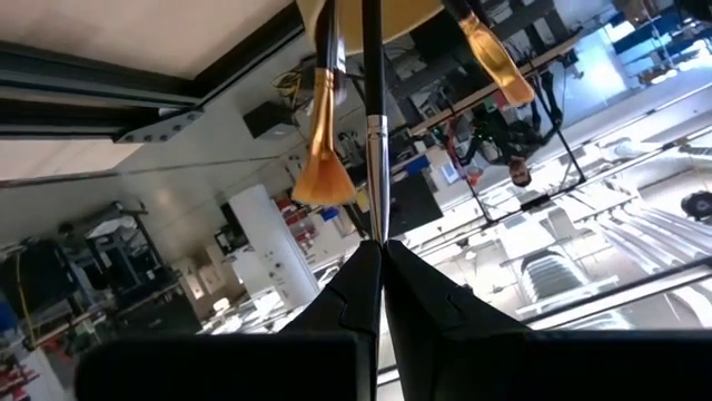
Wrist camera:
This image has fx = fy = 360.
Q1. what's the gap in depth from the surface at <83, 234> to the surface at <678, 33>
Report lengths in m. Reply in plain English.
A1. That's about 0.76 m.

Q2. Along the viewing direction, how far away is the surface at <607, 128> in m? Reply in plain English.
A2. About 4.25 m.

Q3. Now find how far the surface at <83, 234> is from the surface at <644, 276>. Report lengths in m. Reply in plain English.
A3. That's roughly 4.20 m.

Q4. Checking: how far is the surface at <644, 202> from my camera right now in m? Reply in plain English.
A4. 3.72 m from the camera.

